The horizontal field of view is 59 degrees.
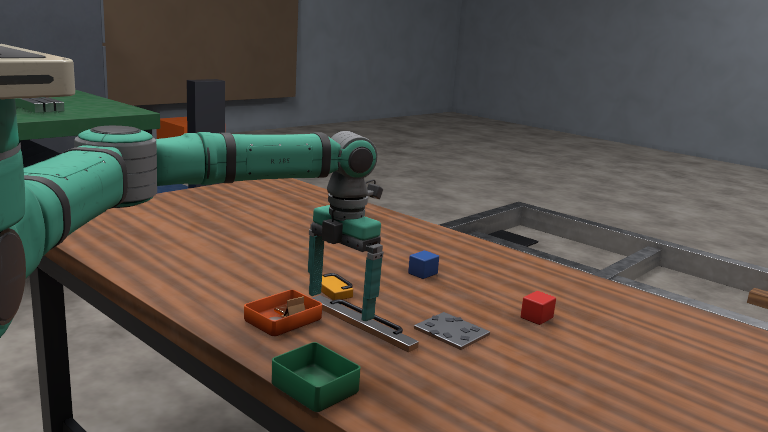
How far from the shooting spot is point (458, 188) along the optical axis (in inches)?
237.43

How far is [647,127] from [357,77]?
3864 millimetres

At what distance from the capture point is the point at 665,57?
8.488m

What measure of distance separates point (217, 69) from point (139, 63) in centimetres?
90.3

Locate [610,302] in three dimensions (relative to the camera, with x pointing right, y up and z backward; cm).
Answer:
(52.8, -20.2, -157.7)

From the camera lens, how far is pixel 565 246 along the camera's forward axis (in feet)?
15.299

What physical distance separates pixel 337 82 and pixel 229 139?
26.283 feet

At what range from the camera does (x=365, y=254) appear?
1.773 meters

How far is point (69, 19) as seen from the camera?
15.814 ft

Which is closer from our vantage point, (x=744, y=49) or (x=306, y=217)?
(x=306, y=217)

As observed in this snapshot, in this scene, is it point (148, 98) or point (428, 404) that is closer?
point (428, 404)

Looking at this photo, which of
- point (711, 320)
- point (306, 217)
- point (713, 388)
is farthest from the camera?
point (306, 217)

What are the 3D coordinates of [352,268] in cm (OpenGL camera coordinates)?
(-7.8, -13.0, -167.1)

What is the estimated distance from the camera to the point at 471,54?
10424mm

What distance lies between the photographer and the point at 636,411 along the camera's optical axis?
3.721 feet

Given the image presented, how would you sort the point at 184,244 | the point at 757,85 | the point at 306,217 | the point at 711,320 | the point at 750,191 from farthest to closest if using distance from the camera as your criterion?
the point at 757,85
the point at 750,191
the point at 306,217
the point at 184,244
the point at 711,320

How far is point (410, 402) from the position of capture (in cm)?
111.3

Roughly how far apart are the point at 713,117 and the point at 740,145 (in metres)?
0.460

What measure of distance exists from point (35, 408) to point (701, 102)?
8.066 metres

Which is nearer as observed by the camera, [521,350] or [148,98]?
[521,350]

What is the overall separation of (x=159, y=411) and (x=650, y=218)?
431.3 centimetres

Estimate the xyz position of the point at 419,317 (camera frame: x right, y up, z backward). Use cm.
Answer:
(7.5, -21.4, -142.7)

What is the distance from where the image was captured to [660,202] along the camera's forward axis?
6.048 m
